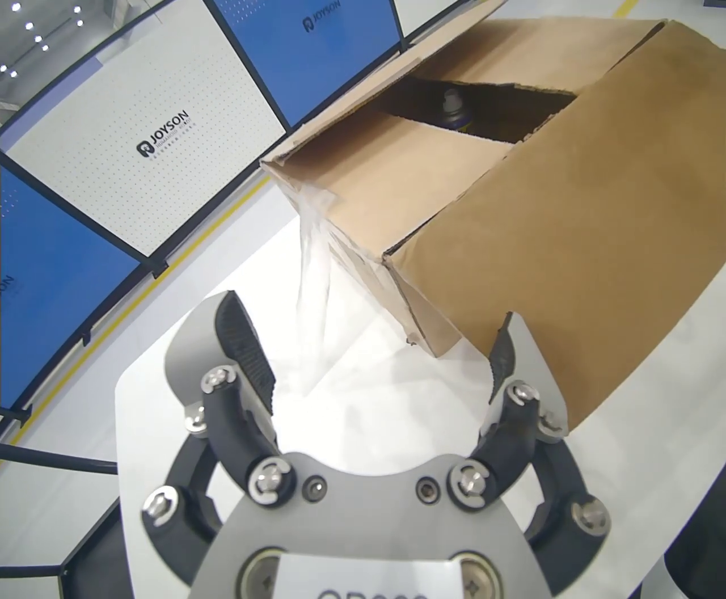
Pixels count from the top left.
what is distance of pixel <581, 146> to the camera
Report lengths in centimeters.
around 14.6 cm
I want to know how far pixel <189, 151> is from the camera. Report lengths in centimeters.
around 184.1 cm
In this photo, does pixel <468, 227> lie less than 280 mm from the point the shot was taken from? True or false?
true
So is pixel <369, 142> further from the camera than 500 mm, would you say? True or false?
false
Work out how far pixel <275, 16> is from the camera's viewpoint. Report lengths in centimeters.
around 179.7 cm
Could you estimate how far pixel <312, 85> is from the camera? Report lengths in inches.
around 86.1 in
